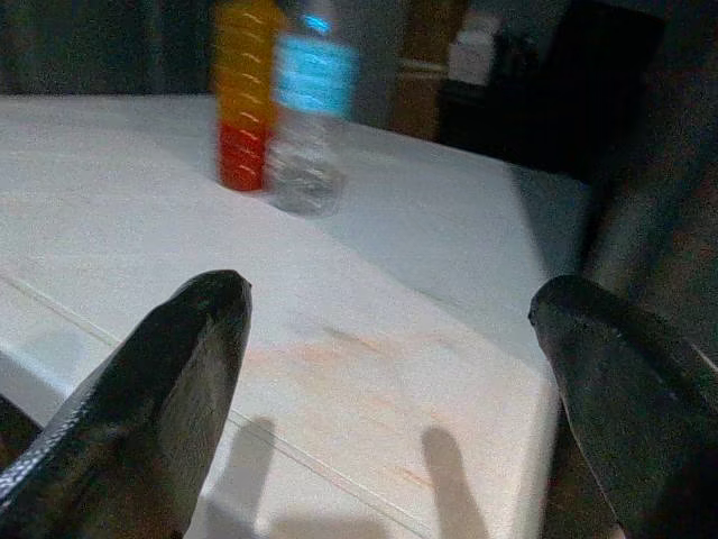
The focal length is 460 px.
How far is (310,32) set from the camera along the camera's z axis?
330mm

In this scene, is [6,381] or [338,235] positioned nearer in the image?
[6,381]

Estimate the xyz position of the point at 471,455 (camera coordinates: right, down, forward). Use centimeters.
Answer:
(5.0, 8.5, 20.2)

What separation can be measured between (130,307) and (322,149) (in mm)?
191

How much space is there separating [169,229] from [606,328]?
1.092 ft

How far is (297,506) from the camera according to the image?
0.166 meters

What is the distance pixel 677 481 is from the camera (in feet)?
0.202

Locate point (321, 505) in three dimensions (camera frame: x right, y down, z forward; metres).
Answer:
(-0.014, 0.090, 0.168)

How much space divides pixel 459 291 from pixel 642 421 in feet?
0.910

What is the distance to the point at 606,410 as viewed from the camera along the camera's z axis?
0.250 feet

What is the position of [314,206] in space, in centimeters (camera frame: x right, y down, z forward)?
(-3.9, -5.1, 39.6)

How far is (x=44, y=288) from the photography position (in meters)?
0.255

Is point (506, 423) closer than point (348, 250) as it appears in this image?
Yes

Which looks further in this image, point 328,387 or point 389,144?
point 389,144

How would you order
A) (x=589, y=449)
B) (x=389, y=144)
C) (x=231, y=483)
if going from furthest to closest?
(x=389, y=144), (x=231, y=483), (x=589, y=449)

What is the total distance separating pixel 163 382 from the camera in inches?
2.41

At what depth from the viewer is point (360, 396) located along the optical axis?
222 mm

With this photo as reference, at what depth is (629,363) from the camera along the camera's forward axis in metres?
0.070

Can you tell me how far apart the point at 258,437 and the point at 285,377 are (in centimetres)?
3.8

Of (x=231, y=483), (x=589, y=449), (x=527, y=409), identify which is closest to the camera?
(x=589, y=449)

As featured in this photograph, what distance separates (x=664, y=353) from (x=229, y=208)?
381 mm

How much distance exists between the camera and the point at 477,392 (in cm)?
24.2

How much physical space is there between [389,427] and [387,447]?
12mm
